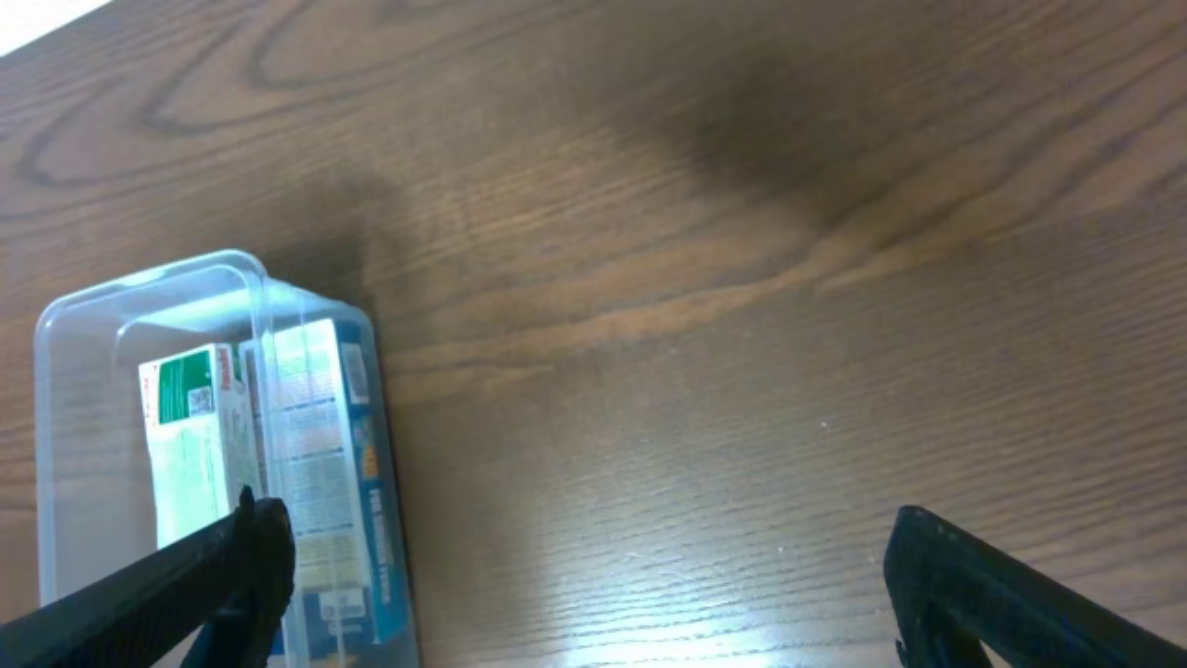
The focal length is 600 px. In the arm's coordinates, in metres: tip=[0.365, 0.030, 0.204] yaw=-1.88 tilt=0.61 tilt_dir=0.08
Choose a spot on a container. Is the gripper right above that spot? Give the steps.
Container: at (204, 299)
Going straight down, the gripper lands at: (699, 456)
Error right in the image: about -0.236 m
Error up in the image: about 0.074 m
Image right, in the arm's axes = (cos(yaw), sin(yaw)) = (cos(-1.88), sin(-1.88)) = (-0.304, -0.953)
Image up, in the arm's axes = (-sin(yaw), cos(yaw)) = (0.953, -0.304)
Move = error right * image right + error up * image up = -0.236 * (-0.304, -0.953) + 0.074 * (0.953, -0.304) = (0.142, 0.202) m
Target = tip + move = (0.365, 0.030) + (0.142, 0.202) = (0.507, 0.232) m
Length of the move = sqrt(0.142^2 + 0.202^2) = 0.247 m
Lined up (within 0.02 m)? 0.247 >= 0.02, so no
